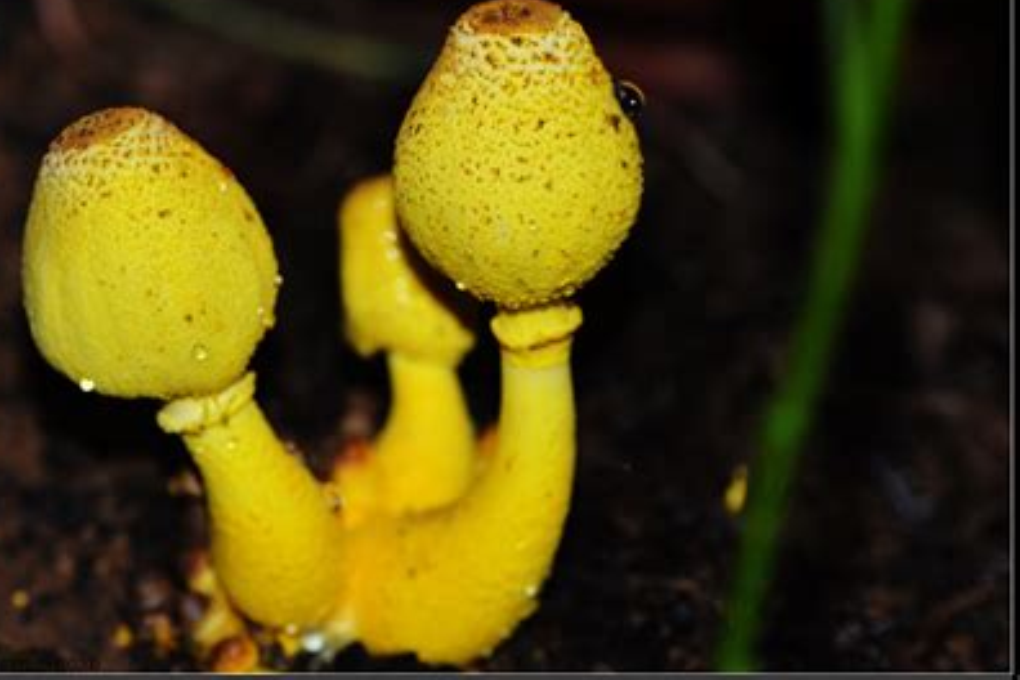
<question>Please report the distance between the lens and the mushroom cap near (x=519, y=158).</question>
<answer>about 7.9 in</answer>
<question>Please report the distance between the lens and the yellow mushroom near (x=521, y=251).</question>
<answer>about 8.0 in</answer>
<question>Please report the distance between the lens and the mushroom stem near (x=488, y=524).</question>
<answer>about 9.1 in</answer>
